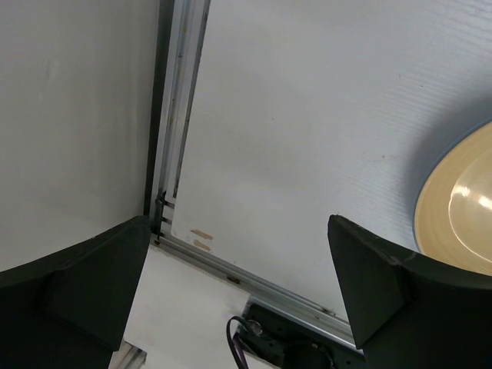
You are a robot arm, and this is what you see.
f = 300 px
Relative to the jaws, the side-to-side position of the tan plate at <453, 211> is 0.192 meters to the right.
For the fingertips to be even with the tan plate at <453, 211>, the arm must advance 0.071 meters.
